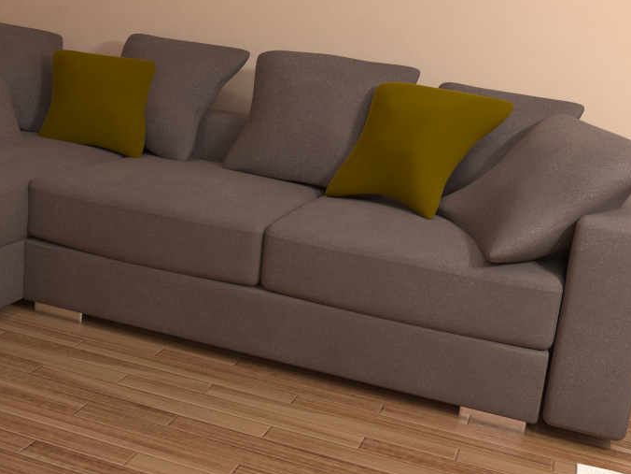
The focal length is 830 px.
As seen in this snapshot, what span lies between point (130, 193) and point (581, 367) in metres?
1.71

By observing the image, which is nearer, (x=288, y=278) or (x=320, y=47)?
(x=288, y=278)

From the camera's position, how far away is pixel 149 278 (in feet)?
10.2

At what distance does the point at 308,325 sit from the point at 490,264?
673 mm

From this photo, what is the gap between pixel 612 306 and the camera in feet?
8.55

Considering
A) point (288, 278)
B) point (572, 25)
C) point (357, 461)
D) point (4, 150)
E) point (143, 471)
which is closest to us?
point (143, 471)

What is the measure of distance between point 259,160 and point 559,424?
1667 millimetres

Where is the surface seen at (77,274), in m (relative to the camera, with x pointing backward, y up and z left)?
(-3.21, -0.14, 0.92)

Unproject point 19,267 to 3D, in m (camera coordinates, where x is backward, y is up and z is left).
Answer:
(-3.26, -0.12, 1.17)

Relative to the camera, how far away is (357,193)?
3.36 metres

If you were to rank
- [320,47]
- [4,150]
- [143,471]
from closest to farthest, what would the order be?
[143,471] → [4,150] → [320,47]

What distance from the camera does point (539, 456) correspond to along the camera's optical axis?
8.79 ft

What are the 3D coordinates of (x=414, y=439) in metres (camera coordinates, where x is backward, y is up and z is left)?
(-2.69, -0.65, -0.32)

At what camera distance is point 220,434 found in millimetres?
2586

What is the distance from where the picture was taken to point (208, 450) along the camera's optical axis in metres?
2.49

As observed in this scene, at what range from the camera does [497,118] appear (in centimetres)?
314

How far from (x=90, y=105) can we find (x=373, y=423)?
2.05 metres

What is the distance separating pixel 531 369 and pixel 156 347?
1370 mm

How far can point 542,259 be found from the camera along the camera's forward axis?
2.86 m

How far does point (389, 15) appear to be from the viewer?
13.3ft

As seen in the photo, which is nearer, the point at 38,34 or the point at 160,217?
the point at 160,217

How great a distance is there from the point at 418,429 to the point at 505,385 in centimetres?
32

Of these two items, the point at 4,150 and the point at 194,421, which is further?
the point at 4,150
